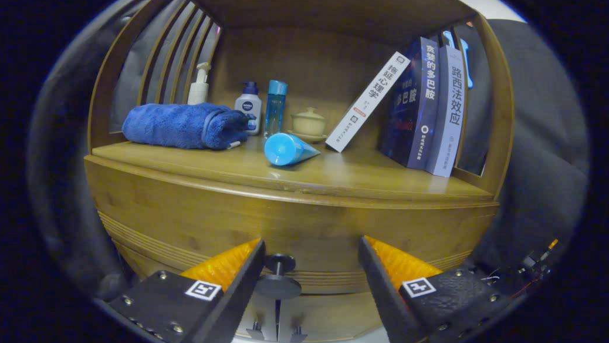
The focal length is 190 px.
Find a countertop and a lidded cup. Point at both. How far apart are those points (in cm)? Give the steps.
Countertop: at (356, 175), depth ≈ 18.3 cm
Lidded cup: at (308, 122), depth ≈ 37.2 cm
Gap across the image ≈ 12.5 cm
Depth gap = 37.2 − 18.3 = 18.9 cm
Total distance = √(gap across the image² + depth gap²) = √(12.5² + 18.9²) = 22.7 cm
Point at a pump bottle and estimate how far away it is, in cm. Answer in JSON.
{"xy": [198, 87], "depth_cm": 33.3}
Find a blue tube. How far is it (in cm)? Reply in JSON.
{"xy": [288, 149], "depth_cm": 17.1}
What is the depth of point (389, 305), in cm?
6.4
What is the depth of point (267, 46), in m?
0.41
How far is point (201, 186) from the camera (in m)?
0.13
